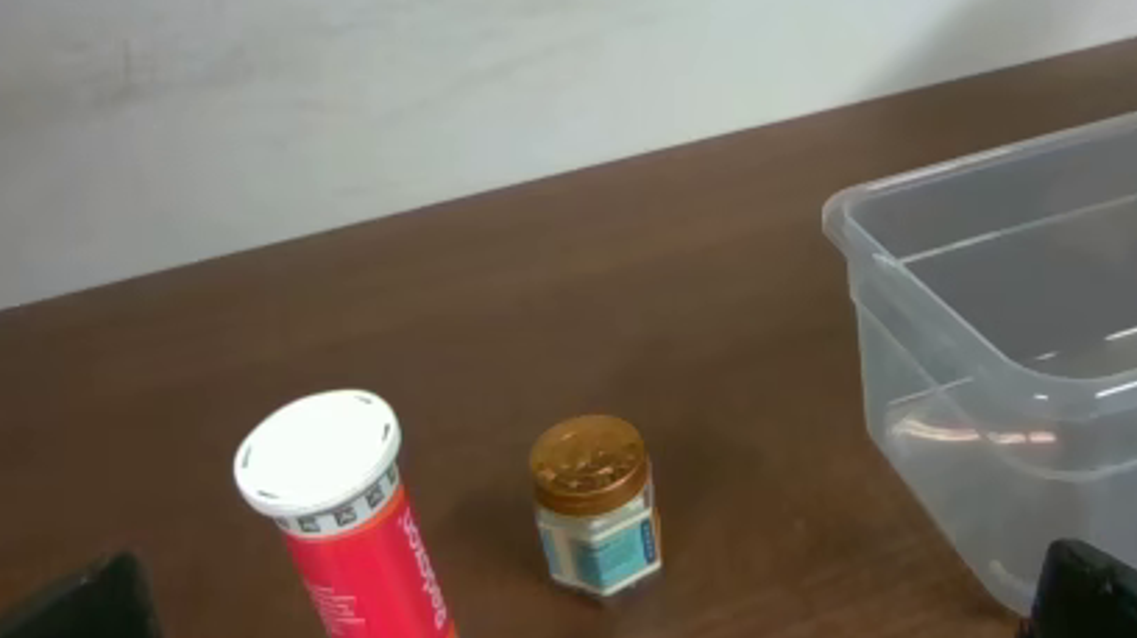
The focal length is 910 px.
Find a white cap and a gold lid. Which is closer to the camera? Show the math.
White cap: at (324, 444), depth ≈ 17.8 cm
Gold lid: at (589, 455), depth ≈ 29.3 cm
Compare the depths: 17.8 < 29.3
Answer: white cap
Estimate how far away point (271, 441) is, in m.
0.181
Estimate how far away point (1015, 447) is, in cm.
23.9
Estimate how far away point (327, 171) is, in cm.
59.9
